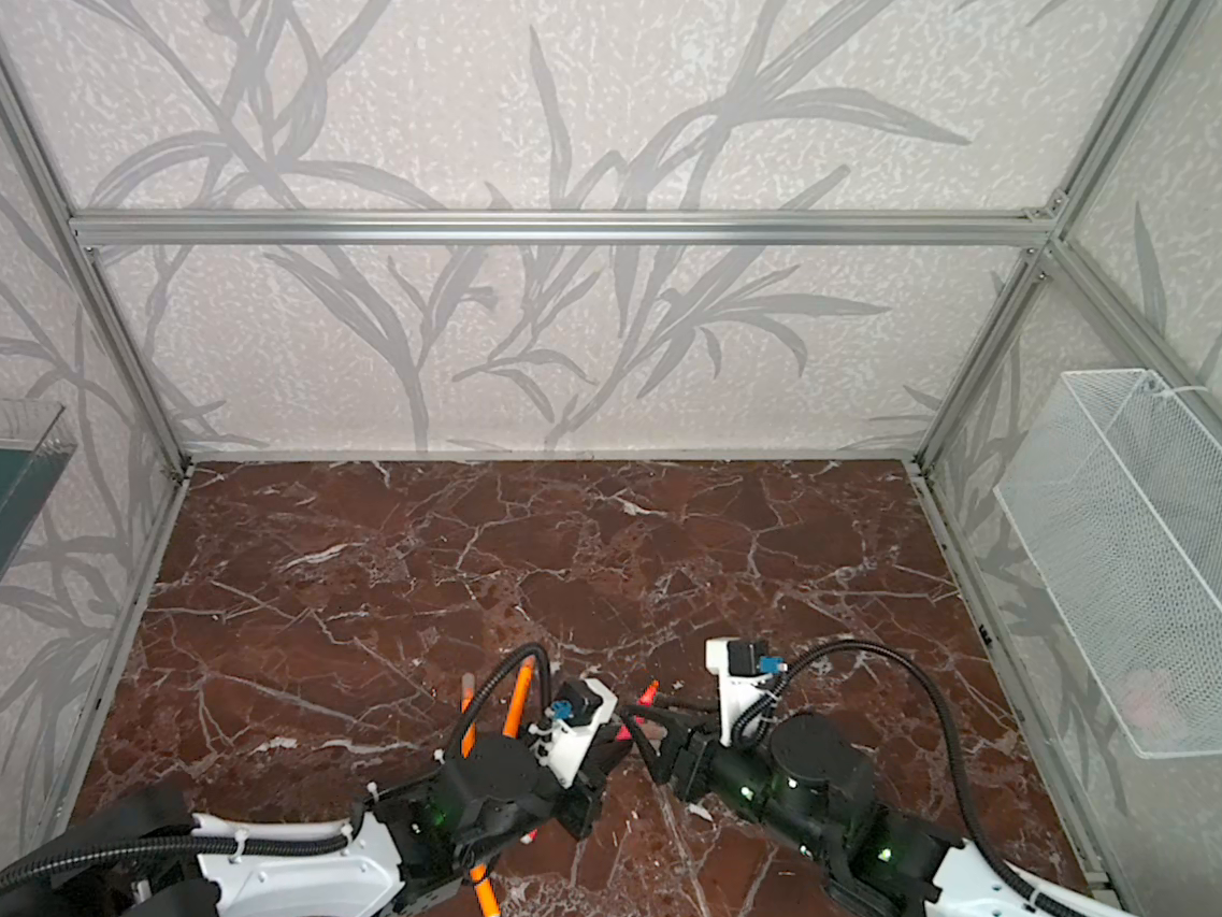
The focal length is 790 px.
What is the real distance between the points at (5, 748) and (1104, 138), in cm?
139.7
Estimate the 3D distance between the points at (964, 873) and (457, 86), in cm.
87.6
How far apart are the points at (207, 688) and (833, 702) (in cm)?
77.6
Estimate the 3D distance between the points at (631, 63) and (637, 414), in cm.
50.2
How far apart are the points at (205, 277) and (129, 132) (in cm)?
19.0
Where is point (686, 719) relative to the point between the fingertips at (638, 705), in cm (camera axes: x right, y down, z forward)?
2.9, -0.7, -8.3
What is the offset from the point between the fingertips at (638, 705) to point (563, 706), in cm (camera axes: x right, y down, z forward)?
-8.0, -2.4, -11.0
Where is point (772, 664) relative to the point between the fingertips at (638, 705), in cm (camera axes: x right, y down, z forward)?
9.9, -5.7, -9.8
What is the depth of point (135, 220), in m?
0.956
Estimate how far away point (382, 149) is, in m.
0.919
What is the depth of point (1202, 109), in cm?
79.1
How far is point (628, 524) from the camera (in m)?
1.157
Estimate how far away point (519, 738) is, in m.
0.661
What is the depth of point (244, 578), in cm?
109.8
